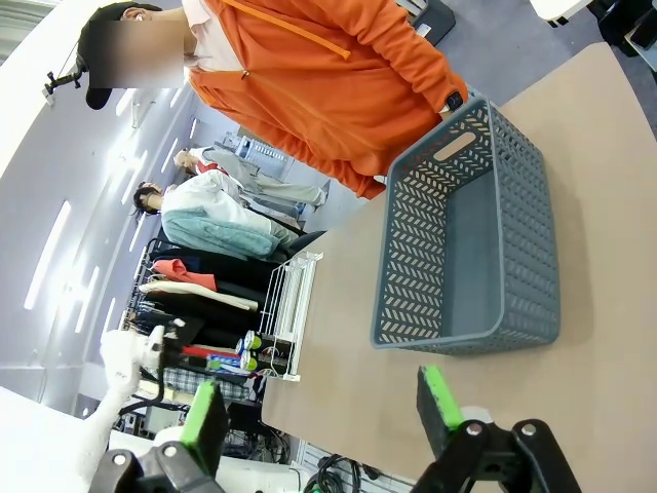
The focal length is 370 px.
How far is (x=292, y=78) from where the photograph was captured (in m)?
0.616

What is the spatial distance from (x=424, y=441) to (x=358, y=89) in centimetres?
59.8

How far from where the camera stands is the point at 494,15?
171.6 centimetres

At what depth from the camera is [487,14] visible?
1.776 metres

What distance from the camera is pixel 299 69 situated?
1.951 feet

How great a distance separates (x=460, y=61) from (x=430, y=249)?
6.219ft

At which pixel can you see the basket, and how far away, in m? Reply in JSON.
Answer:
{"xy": [412, 226], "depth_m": 0.554}

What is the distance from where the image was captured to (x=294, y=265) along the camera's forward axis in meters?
1.277

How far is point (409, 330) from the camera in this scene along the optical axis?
20.00 inches

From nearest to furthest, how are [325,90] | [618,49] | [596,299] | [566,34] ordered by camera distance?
[596,299], [325,90], [618,49], [566,34]

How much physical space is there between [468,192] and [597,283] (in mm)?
291

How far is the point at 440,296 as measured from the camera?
0.558 metres

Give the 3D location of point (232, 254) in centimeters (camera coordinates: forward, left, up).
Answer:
(173.3, 46.1, -0.2)

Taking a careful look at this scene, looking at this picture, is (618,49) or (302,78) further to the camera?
(618,49)

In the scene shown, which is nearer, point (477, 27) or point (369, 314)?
point (369, 314)

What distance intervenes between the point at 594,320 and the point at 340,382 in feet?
1.799

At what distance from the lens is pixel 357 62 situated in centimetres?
58.6

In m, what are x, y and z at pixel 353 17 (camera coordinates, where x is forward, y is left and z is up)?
(0.510, -0.039, 0.376)
